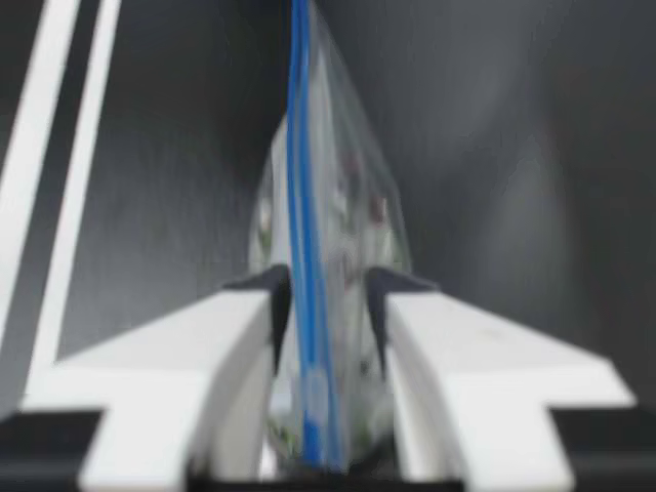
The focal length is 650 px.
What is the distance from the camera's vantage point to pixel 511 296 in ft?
1.160

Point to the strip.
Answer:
(300, 257)

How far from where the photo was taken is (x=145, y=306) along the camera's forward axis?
343mm

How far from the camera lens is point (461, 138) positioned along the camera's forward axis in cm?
40.3

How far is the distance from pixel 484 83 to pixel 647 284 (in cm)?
16.2

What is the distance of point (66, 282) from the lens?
347 millimetres

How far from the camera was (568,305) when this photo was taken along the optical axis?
353 millimetres

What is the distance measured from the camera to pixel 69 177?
377 mm

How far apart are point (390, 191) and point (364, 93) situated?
78 mm

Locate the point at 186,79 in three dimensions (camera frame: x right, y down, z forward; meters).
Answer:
(-0.088, -0.112, 0.416)

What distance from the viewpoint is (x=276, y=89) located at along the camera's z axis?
1.361ft

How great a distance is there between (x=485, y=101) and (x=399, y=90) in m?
0.056

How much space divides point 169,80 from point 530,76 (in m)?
0.235

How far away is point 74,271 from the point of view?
35.0cm

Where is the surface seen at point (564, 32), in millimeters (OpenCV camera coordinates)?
(165, -155, 451)
